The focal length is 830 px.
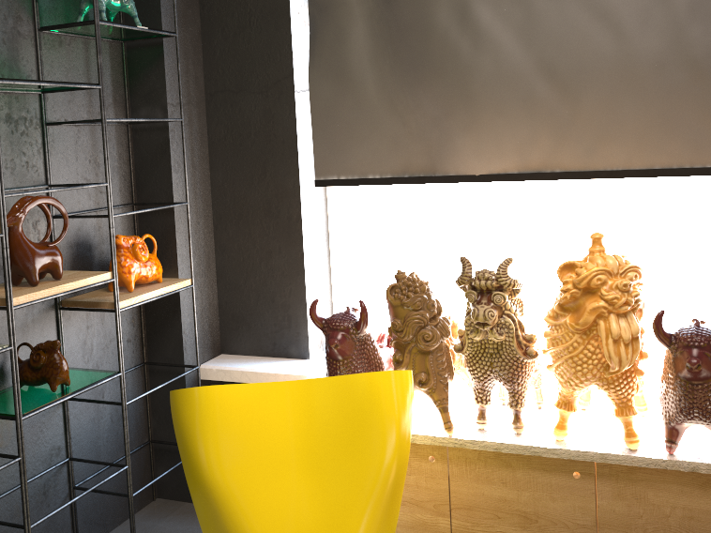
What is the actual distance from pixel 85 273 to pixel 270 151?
999 mm

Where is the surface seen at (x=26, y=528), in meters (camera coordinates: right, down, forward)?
(-0.99, 0.79, 2.53)

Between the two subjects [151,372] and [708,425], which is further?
[151,372]

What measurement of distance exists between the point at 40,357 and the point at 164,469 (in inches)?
42.5

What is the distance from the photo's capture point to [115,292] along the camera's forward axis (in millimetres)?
2895

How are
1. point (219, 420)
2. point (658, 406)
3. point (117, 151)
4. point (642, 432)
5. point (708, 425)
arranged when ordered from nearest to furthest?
point (219, 420) → point (708, 425) → point (642, 432) → point (658, 406) → point (117, 151)

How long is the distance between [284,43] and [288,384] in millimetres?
1713

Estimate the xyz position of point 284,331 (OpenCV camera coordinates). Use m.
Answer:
(-0.31, 0.28, 3.62)

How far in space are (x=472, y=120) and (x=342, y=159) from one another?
566 millimetres

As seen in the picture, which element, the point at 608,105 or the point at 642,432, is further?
the point at 608,105

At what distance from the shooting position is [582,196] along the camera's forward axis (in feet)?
11.0

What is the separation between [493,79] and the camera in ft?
10.1

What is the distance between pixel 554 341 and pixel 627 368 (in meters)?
0.21

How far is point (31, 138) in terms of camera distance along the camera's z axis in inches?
112

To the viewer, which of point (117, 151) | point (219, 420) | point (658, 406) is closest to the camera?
point (219, 420)

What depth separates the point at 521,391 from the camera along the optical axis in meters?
2.70

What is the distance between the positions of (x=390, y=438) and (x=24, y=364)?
1326 millimetres

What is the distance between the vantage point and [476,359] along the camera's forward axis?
2699mm

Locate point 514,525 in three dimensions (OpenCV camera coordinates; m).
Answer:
(0.50, 0.81, 2.73)

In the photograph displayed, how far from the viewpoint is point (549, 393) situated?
3.05 m

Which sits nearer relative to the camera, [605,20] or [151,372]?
[605,20]

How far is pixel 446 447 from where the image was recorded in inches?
109

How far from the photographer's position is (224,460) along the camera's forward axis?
2.11 m
